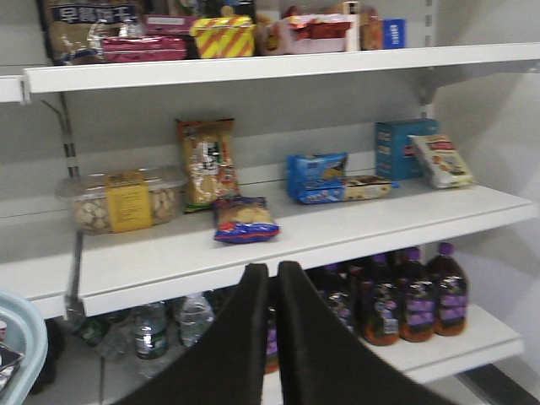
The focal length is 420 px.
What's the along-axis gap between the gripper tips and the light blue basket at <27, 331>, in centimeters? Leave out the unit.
17.8
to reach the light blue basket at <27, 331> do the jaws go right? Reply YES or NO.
NO
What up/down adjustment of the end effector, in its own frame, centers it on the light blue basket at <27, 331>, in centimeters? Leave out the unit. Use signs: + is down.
16.1
